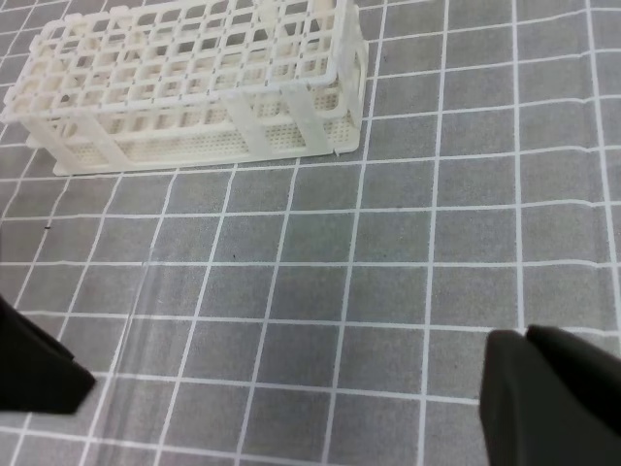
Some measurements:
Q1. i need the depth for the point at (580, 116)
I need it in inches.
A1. I'd estimate 14.2 in.

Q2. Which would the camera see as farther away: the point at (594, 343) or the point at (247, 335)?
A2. The point at (247, 335), I'd say.

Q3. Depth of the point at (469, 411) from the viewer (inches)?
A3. It's roughly 11.6 in from the lens.

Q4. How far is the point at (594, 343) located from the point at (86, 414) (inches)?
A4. 11.2 in or so.

